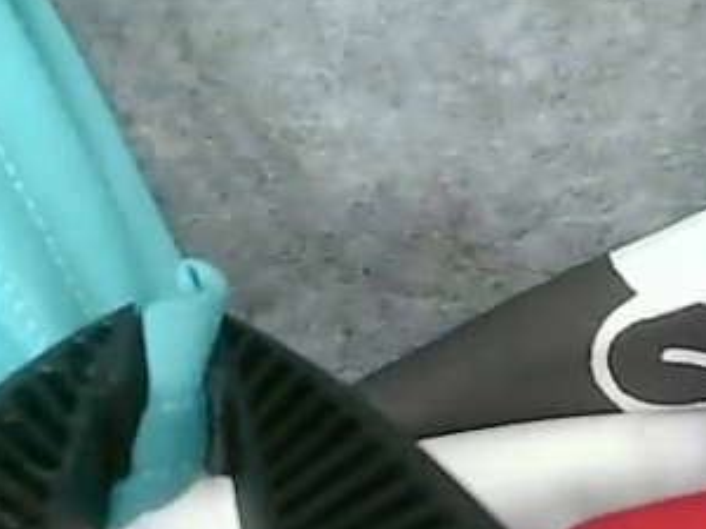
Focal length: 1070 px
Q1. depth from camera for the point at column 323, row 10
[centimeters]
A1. 14.3 centimeters or so.

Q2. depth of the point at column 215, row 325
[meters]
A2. Maybe 0.136 meters.

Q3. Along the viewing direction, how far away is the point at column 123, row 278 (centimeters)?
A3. It's 14.4 centimeters away.

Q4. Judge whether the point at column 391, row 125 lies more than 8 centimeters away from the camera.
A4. yes

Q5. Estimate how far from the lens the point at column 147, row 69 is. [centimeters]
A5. I'd say 14.6 centimeters.

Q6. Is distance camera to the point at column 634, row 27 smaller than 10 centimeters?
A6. no

